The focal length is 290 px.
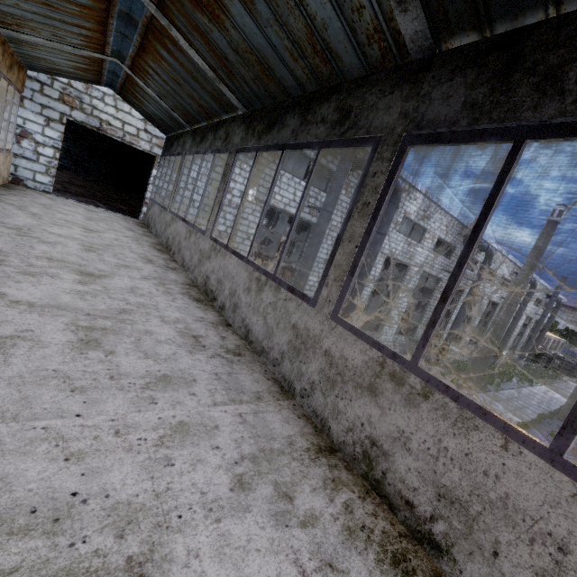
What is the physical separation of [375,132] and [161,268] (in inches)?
164

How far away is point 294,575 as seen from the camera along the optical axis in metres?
1.24

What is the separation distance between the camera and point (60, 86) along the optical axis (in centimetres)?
782

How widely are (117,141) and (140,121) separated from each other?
1831 cm

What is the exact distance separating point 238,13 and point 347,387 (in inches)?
145

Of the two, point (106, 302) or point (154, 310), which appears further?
point (154, 310)

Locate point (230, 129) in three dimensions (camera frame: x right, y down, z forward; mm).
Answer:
(-1007, -2756, 4996)

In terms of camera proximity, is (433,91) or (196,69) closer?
(433,91)

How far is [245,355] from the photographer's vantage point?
120 inches

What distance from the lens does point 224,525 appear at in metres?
1.33

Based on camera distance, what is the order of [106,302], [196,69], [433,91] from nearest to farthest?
[433,91] → [106,302] → [196,69]

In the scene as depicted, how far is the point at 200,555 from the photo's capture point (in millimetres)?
1184

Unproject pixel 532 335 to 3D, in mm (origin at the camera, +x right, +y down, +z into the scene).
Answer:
(31963, 6204, 37812)

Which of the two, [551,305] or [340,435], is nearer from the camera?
[340,435]

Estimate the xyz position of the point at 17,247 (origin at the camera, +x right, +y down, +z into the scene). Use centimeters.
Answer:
(-345, -52, 367)

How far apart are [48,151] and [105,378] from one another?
940 centimetres

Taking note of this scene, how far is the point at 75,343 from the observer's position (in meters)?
2.23

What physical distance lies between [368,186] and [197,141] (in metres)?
5.48

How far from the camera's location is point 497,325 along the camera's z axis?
759 cm

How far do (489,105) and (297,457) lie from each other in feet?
8.15

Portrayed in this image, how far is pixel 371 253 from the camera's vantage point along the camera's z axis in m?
15.2

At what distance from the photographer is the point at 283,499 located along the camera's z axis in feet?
5.16

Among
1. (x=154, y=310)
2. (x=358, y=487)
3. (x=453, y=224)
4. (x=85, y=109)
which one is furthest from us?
(x=453, y=224)
